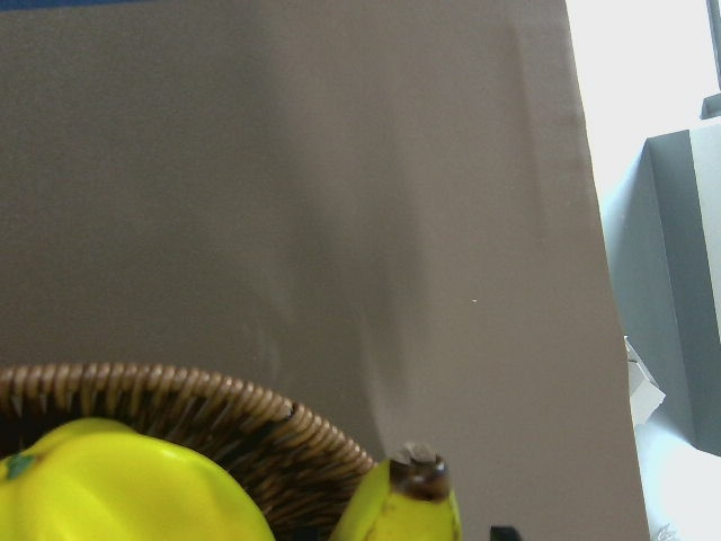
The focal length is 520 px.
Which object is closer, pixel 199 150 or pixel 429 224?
pixel 199 150

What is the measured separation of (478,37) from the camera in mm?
223

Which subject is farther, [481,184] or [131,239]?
[481,184]

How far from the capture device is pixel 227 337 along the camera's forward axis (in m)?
0.191

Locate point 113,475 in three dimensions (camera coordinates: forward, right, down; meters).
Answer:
(0.124, -0.059, 0.049)

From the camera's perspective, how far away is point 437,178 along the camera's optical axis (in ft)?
0.721

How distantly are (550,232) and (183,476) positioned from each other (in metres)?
0.187

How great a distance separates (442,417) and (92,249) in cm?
15.3

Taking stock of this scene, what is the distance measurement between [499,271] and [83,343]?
168 millimetres

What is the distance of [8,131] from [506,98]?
191 millimetres

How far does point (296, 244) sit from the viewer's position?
0.652 ft

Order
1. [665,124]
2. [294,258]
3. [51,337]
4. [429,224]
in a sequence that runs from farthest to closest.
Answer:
[665,124], [429,224], [294,258], [51,337]

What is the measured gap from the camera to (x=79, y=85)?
170mm

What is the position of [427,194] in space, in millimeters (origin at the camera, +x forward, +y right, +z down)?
(218, 28, -31)

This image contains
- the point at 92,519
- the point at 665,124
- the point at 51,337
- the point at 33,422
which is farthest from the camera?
the point at 665,124

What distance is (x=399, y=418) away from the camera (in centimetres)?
21.8

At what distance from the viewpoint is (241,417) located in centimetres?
15.5

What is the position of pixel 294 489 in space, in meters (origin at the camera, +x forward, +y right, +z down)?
(0.179, -0.023, 0.076)

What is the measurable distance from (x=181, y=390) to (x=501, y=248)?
0.492 feet

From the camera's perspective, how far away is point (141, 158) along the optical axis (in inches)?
6.99

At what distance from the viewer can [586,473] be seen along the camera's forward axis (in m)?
0.257

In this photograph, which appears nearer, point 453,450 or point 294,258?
point 294,258
